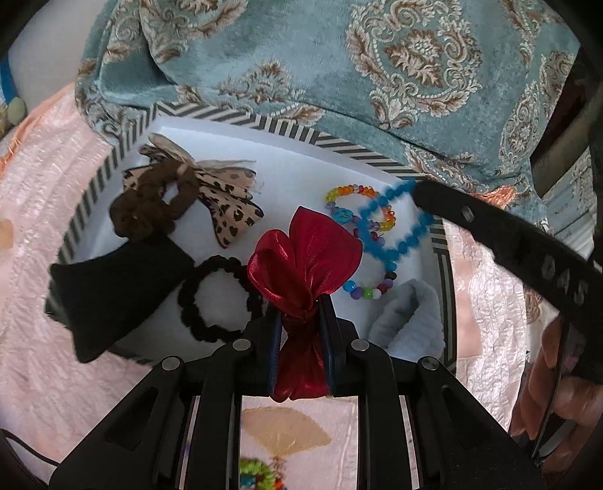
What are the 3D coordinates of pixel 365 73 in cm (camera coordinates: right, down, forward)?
(8.4, -21.7, 22.4)

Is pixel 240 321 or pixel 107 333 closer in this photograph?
pixel 107 333

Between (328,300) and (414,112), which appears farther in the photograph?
(414,112)

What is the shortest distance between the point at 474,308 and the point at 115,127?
1.651 feet

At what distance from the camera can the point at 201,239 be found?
6.80 inches

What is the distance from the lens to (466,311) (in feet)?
0.741

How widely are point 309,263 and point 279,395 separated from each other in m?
0.070

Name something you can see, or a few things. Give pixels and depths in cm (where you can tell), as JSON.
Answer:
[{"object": "striped-rim box", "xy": [241, 119], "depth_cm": 20.5}, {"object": "brown scrunchie", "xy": [150, 211], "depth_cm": 13.6}, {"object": "blue bead bracelet", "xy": [380, 211]}, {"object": "black scrunchie", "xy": [215, 297], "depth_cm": 15.8}, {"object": "multicoloured bead bracelet", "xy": [371, 293]}, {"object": "black pouch", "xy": [113, 290], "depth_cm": 9.7}]

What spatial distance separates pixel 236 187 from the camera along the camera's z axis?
0.163 m

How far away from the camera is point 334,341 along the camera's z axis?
3.24 inches

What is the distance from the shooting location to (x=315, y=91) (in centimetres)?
23.9

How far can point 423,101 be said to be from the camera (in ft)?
0.809

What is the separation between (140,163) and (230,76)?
155 mm

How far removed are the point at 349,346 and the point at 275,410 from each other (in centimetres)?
10.5

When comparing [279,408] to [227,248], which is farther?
[227,248]

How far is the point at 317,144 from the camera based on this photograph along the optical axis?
0.228 meters

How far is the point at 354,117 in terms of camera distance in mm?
266

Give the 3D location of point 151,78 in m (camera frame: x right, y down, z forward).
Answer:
(-0.199, -0.227, 0.204)
